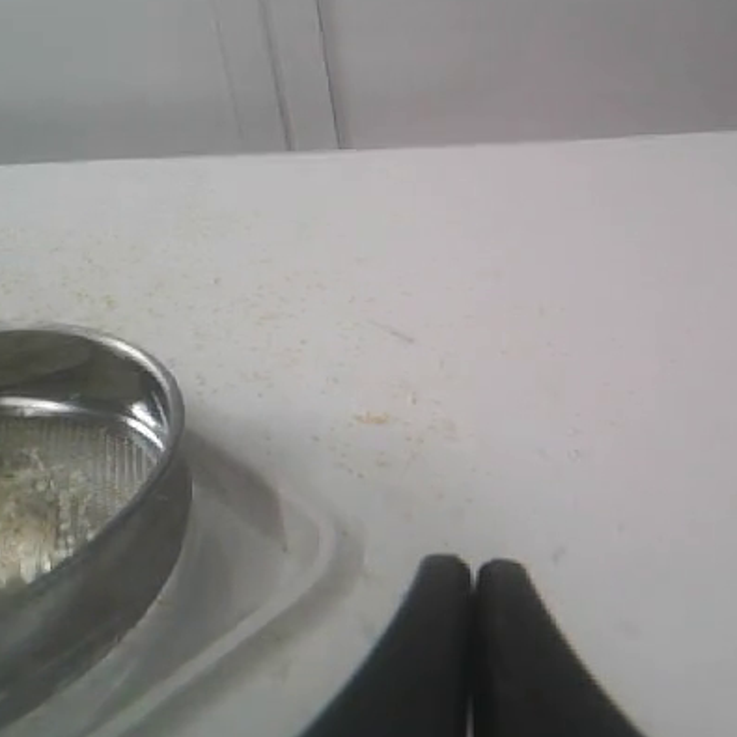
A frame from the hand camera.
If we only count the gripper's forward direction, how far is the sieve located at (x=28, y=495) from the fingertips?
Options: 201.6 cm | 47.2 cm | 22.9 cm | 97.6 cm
22.9 cm
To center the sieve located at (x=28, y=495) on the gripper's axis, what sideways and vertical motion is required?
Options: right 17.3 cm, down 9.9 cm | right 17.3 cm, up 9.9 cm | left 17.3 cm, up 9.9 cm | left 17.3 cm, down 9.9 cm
left 17.3 cm, down 9.9 cm
